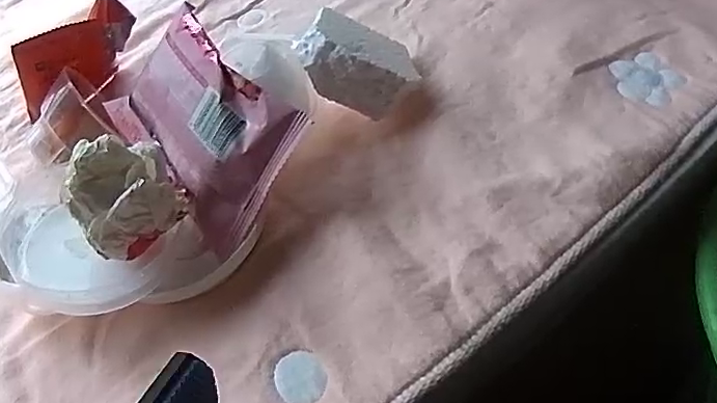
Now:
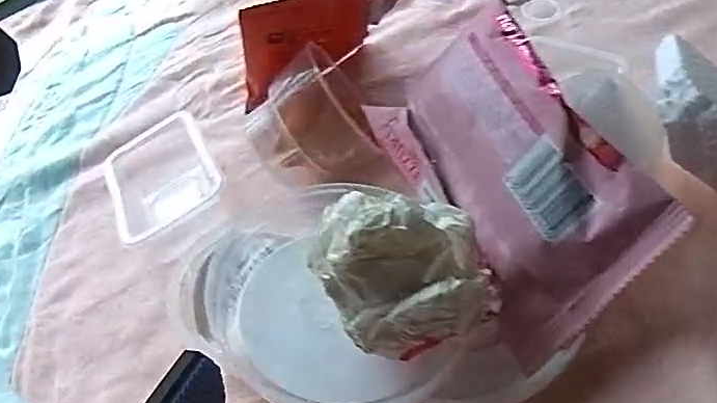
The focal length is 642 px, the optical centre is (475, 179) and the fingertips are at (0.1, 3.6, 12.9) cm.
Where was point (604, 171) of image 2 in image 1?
[249, 102]
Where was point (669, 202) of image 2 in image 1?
[296, 115]
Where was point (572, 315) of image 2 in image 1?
[246, 212]
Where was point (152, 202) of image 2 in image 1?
out of view
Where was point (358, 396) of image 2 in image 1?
[108, 296]
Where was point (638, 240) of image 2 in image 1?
[279, 145]
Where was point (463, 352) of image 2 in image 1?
[182, 261]
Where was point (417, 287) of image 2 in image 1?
[121, 192]
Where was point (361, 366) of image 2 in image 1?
[108, 273]
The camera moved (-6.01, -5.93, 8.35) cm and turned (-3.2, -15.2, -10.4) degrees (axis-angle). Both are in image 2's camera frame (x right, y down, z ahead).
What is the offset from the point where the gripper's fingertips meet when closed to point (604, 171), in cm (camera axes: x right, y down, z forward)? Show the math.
In image 1: (249, 102)
Lens distortion: too large to triangulate
Depth ≈ 20.6 cm
Right of the camera = (x − centre x) × depth / focal length = (604 − 475) × 20.6 / 642 = 4.1 cm
Down from the camera = (y − centre y) × depth / focal length = (171 − 179) × 20.6 / 642 = -0.3 cm
From the fingertips = (right, down, depth) − fingertips = (4.1, -0.3, 20.6) − (0.1, 3.6, 12.9) = (4.0, -3.9, 7.7) cm
Would closing now pinch that exact spot? no
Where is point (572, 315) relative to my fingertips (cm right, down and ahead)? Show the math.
In image 1: (246, 212)
Lens distortion: small
With the camera's turn undone = (246, 212) rotated by (3.2, 15.2, 10.4) degrees = (426, 151)
Shift in y = 151 − 315 = -164 px
Pixels from centre = 151 − 179 = -28 px
Depth = (focal length × move down − pixels from centre × move ahead) / shift = (642 × (-5.93) − (-28) × 8.35) / (-164) = (-3807.06 − (-233.8)) / (-164) = -3573.26 / (-164) = 21.8 cm
Right of the camera = (x − centre x) × depth / focal length = (572 − 475) × 21.8 / 642 = 3.3 cm
Down from the camera = (y − centre y) × depth / focal length = (315 − 179) × 21.8 / 642 = 4.6 cm
From the fingertips = (right, down, depth) − fingertips = (3.3, 4.6, 21.8) − (0.1, 3.6, 12.9) = (3.2, 1.0, 8.9) cm
Would closing now pinch that exact spot? no
